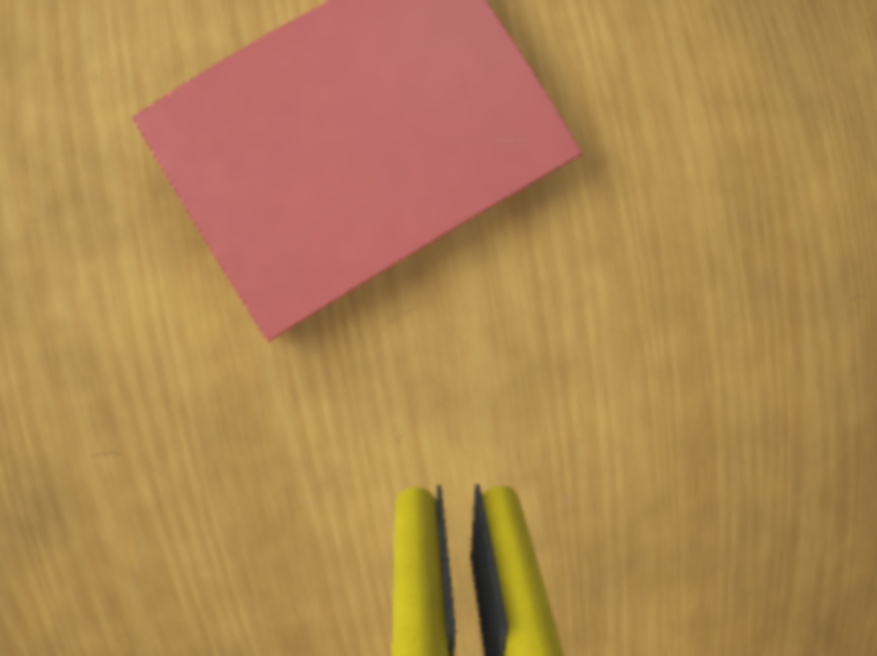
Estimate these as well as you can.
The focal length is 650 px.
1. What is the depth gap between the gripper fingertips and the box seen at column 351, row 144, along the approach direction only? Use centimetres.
13.4 centimetres
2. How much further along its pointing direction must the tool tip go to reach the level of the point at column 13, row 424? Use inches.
4.7 inches
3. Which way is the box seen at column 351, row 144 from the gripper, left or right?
left
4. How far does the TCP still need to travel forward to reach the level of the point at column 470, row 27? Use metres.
0.150 metres
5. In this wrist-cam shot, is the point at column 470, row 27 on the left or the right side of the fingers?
right
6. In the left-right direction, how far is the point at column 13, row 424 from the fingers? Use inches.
left 6.9 inches
